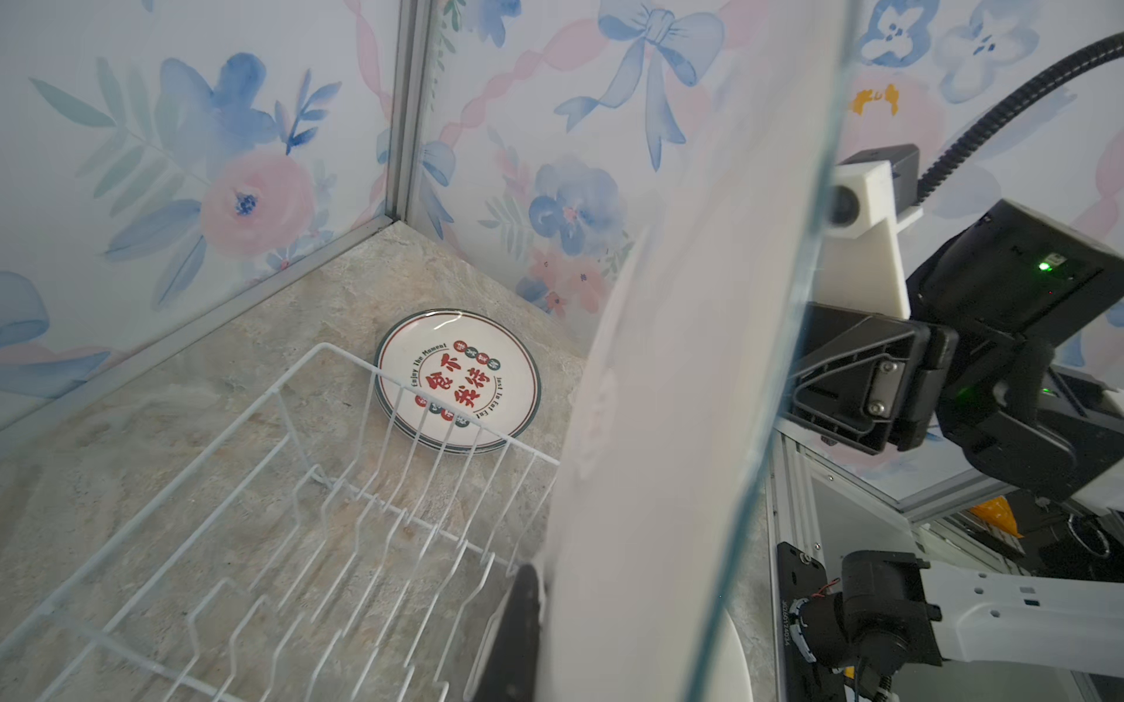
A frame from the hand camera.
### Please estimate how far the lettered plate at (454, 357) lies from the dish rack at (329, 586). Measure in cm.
25.7 centimetres

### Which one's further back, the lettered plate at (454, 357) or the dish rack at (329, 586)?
The lettered plate

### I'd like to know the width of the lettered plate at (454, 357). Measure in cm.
19.9 centimetres

